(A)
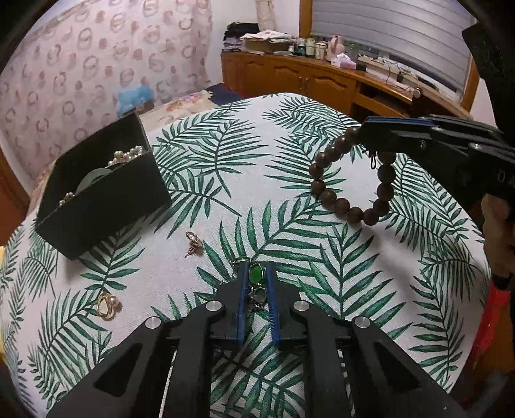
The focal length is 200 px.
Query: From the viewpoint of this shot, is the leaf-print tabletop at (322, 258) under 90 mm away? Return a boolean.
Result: false
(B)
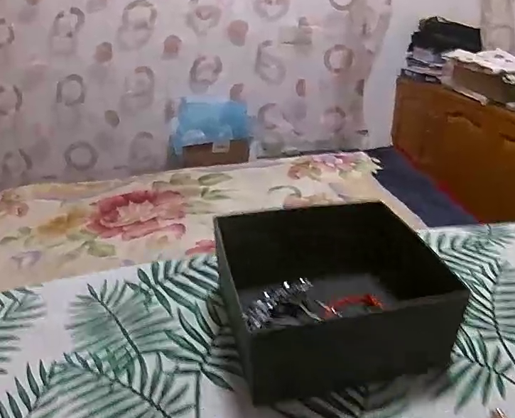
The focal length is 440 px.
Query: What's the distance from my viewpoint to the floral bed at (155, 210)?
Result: 1169 mm
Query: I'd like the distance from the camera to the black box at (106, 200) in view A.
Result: 121 mm
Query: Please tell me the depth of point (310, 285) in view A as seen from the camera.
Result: 125 mm
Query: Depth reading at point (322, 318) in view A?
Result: 69 mm
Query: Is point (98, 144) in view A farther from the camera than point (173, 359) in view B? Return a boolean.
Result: false
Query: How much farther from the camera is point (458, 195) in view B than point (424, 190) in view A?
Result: 1659 mm
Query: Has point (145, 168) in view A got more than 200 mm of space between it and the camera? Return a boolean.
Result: false
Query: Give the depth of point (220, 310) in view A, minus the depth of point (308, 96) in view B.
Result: -2082 mm
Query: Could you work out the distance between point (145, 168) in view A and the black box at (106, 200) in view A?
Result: 41 mm
